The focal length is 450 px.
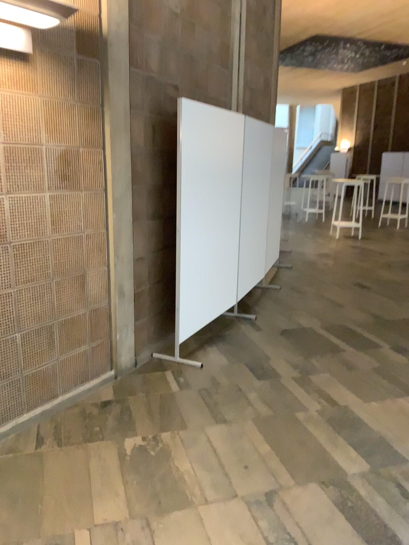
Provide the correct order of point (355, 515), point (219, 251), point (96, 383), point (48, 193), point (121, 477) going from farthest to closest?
1. point (219, 251)
2. point (96, 383)
3. point (48, 193)
4. point (121, 477)
5. point (355, 515)

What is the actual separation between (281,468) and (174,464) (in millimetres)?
543

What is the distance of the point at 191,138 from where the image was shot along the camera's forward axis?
324cm

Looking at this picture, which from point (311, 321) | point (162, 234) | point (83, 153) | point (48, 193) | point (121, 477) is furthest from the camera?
point (311, 321)

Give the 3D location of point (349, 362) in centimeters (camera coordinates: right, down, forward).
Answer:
(113, 72, 358)

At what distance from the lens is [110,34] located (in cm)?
272

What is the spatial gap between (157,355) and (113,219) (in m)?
1.22

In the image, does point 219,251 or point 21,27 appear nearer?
point 21,27

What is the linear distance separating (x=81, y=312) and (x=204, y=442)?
1109 millimetres

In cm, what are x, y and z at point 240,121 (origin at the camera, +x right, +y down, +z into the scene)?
(33, -140, 424)

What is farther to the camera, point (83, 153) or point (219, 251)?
point (219, 251)

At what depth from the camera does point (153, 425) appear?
2.67 meters

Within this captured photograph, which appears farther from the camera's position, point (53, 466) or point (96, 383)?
point (96, 383)

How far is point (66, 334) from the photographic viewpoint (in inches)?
111

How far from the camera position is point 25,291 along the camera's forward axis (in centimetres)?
251

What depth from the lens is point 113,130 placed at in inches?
113

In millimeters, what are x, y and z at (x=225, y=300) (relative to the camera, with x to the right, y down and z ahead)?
(200, 287, 4453)

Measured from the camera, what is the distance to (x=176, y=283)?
3475mm

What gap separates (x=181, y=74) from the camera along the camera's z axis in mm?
3537

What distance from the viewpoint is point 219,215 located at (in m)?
3.99

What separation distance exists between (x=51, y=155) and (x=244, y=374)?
78.6 inches

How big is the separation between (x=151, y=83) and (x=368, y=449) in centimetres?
273

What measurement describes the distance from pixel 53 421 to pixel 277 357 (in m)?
1.77
